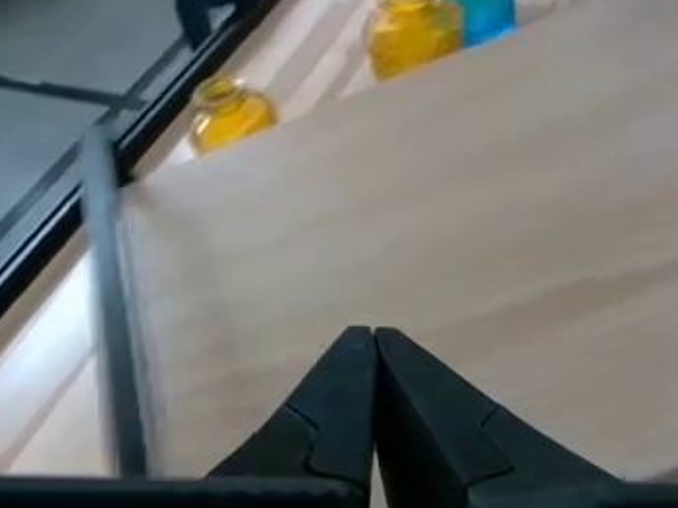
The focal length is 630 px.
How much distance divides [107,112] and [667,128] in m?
2.220

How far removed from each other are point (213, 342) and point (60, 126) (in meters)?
2.255

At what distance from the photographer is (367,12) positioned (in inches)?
24.11

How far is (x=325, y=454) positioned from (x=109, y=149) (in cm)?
21.4

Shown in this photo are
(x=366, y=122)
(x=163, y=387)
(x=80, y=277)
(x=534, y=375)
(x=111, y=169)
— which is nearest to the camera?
(x=534, y=375)

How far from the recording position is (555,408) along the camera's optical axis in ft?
0.579

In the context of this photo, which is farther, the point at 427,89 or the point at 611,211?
the point at 427,89

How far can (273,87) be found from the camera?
56.4cm

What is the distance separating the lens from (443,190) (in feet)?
0.781

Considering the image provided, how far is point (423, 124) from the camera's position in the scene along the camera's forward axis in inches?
10.39

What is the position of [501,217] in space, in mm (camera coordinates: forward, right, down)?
(224, 57, -13)

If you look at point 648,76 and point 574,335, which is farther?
point 648,76

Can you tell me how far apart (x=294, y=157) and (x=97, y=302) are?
0.109 m

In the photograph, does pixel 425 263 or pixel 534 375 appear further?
pixel 425 263

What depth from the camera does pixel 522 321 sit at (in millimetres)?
196

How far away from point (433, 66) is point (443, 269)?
11.8cm

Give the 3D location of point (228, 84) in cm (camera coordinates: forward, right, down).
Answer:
(40.8, -7.3, -11.2)

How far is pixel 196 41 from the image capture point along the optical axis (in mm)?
679

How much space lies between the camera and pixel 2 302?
1.476 feet

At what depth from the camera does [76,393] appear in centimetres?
39.3

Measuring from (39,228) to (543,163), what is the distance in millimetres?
393

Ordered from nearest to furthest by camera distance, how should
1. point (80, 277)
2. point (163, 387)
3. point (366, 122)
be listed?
point (163, 387)
point (366, 122)
point (80, 277)

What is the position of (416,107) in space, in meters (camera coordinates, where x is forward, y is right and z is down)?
(0.272, 0.033, -0.064)
